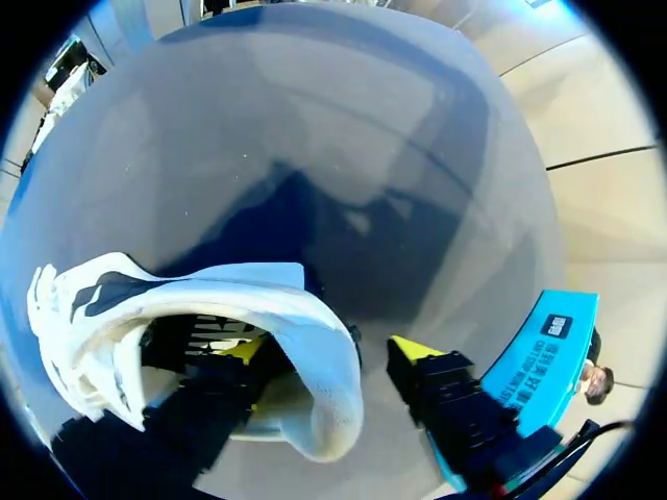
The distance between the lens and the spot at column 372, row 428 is 182 millimetres.
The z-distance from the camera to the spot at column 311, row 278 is 164 millimetres.
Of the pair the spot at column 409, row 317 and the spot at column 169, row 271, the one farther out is the spot at column 409, row 317.
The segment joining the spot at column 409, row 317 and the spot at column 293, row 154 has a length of 174 millimetres.
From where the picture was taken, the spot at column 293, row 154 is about 162 millimetres away.
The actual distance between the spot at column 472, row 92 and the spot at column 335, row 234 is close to 362 millimetres.
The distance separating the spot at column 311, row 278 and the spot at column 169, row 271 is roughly 113 millimetres.
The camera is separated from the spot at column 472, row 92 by 239 millimetres.
